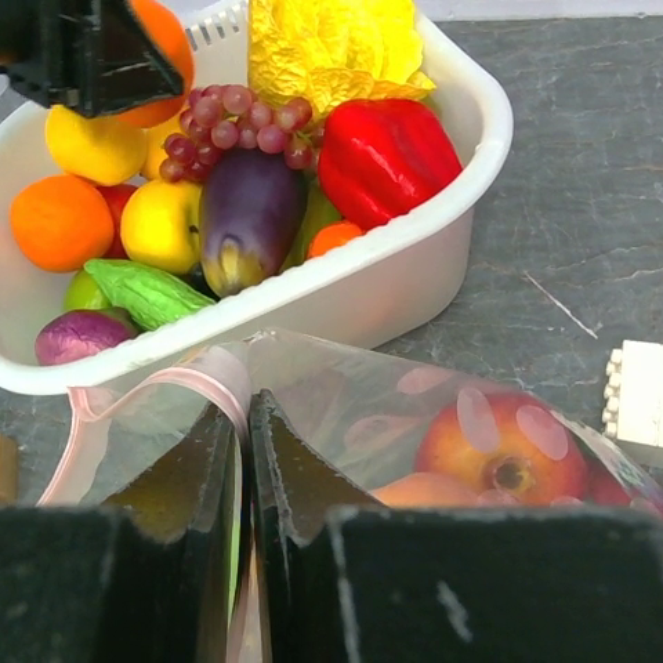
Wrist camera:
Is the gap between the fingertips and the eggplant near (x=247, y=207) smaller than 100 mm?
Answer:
No.
